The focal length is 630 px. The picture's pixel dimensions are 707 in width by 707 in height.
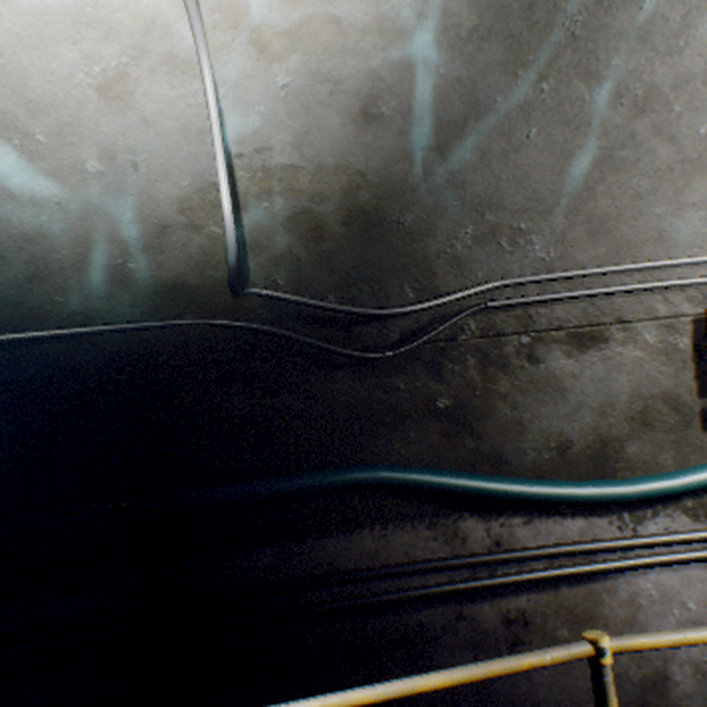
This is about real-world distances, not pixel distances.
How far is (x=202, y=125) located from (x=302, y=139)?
1.44ft

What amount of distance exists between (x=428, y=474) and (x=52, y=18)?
2.56 m

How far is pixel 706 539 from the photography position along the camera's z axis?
347cm

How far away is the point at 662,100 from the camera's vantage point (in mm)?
3008

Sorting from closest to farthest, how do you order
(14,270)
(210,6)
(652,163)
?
1. (210,6)
2. (14,270)
3. (652,163)

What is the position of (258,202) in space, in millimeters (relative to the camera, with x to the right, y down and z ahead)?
(-443, -688, 2813)

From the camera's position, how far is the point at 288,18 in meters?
2.35

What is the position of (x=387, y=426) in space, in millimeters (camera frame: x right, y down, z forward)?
(150, 365, 3306)

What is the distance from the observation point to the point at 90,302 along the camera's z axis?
2727 mm

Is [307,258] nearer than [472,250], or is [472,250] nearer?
[307,258]

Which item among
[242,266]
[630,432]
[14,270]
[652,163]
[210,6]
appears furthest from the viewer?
[630,432]

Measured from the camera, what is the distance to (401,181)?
9.79 feet

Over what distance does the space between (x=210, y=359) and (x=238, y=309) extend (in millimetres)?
274

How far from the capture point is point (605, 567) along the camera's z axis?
337 cm

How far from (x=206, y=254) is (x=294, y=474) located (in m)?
1.13

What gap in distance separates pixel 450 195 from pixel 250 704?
2.60 m

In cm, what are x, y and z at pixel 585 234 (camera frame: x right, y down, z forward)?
(113, -60, 331)

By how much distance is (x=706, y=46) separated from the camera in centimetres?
287

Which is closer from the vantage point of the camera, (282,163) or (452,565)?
(282,163)

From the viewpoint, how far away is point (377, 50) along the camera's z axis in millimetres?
2564

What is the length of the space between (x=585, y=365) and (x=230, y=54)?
2345 mm

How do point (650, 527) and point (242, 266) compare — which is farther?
point (650, 527)

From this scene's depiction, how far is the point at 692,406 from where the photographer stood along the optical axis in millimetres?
3571
